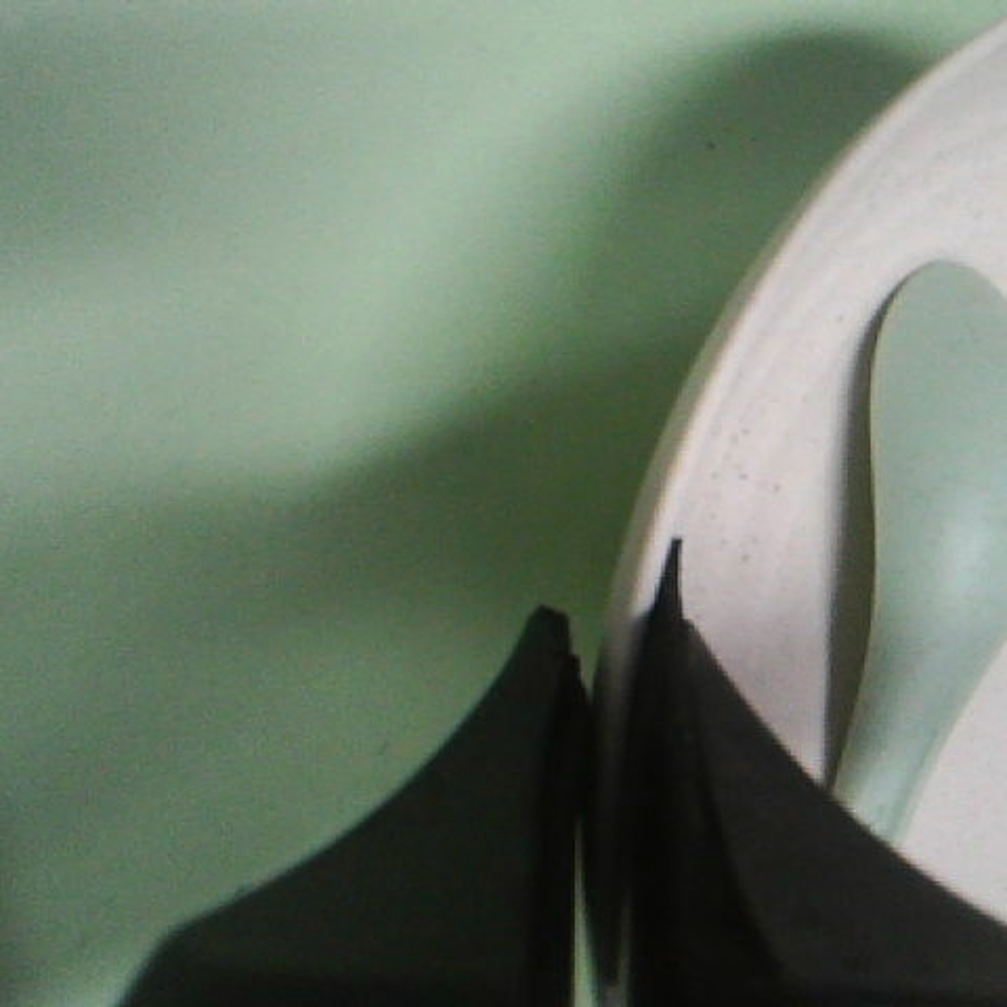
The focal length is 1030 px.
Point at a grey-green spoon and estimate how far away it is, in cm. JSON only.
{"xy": [959, 399], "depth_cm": 16.7}
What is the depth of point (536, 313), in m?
0.179
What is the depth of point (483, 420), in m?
0.172
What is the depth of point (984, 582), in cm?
17.0
